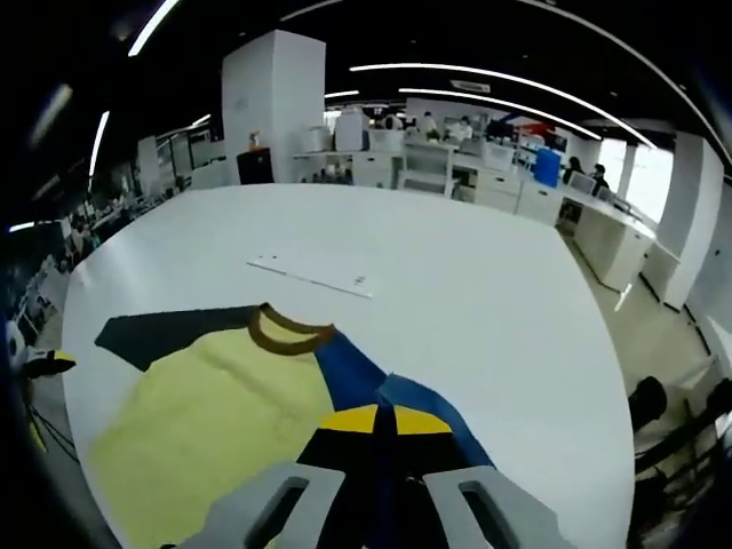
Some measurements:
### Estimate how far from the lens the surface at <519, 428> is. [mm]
Approximately 206 mm.

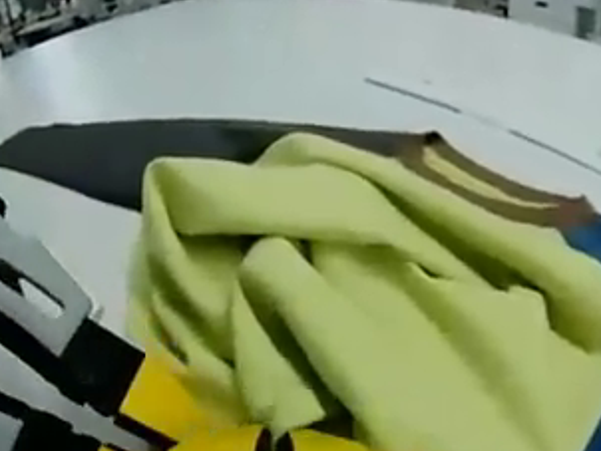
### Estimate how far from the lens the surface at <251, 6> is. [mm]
Approximately 1082 mm.

